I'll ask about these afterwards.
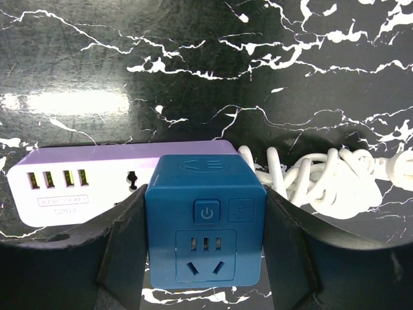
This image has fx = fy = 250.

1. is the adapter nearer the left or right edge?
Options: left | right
left
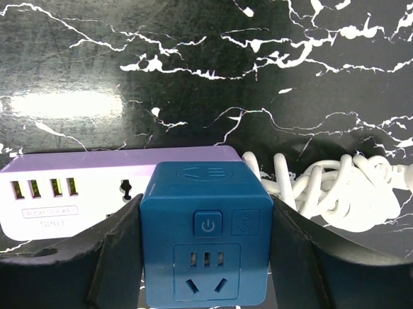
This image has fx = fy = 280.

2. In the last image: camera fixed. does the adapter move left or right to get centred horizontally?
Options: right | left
right
